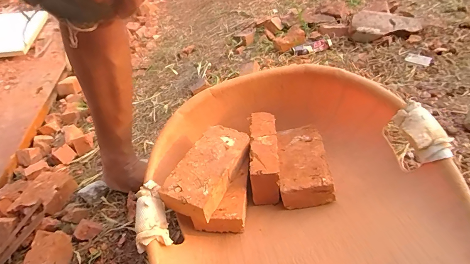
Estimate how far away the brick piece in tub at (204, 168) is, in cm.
45.0
